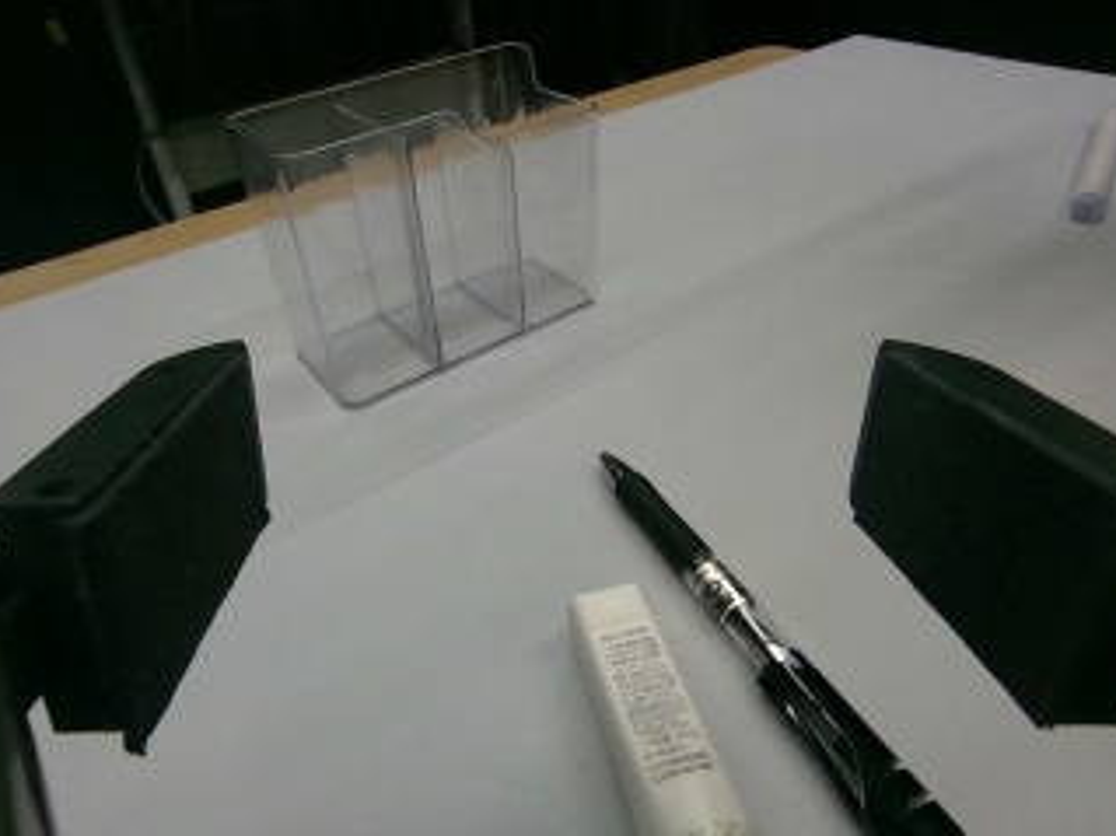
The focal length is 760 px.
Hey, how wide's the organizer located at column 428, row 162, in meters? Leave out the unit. 0.131
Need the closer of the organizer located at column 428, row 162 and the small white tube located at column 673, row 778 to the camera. small white tube
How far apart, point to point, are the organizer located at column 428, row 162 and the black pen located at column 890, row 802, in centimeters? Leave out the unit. 22.6
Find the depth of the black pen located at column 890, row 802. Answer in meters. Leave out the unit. 0.159
